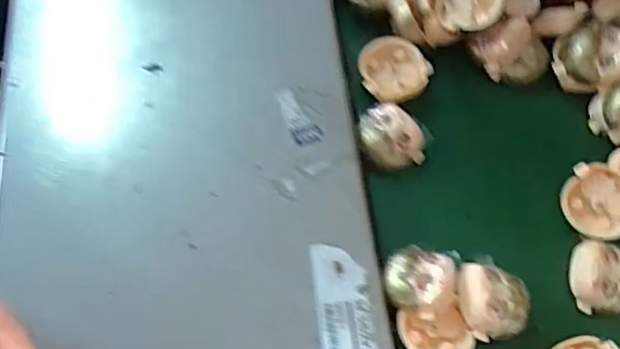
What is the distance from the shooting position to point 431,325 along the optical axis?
1.186ft

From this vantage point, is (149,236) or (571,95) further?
(571,95)

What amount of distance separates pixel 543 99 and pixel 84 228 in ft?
1.148

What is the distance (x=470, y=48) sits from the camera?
1.457 ft

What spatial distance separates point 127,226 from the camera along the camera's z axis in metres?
0.369

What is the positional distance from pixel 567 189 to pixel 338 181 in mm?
160

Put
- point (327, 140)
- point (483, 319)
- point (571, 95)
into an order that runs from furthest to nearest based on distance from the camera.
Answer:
1. point (571, 95)
2. point (327, 140)
3. point (483, 319)

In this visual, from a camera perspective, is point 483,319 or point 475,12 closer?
point 483,319

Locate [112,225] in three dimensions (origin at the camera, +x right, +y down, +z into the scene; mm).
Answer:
(-126, 33, 369)

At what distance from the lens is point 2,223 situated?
1.221 ft

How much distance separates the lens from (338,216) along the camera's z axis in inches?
14.80

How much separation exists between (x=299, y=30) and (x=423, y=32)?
9.3 centimetres

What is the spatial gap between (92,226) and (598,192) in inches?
13.34

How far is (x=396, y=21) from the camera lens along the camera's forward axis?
1.464 feet

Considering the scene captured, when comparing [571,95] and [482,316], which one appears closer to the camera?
[482,316]

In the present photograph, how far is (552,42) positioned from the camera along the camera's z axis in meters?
0.449

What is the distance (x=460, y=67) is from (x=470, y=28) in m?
0.036

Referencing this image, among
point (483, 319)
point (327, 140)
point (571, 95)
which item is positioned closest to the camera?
point (483, 319)

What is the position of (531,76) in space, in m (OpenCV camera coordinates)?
(0.172, -0.076, 0.449)

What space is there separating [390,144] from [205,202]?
0.135 m

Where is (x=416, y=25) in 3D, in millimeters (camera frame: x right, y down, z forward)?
(81, -113, 437)

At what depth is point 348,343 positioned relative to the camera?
344mm

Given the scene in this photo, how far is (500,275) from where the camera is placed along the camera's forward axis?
0.370 m
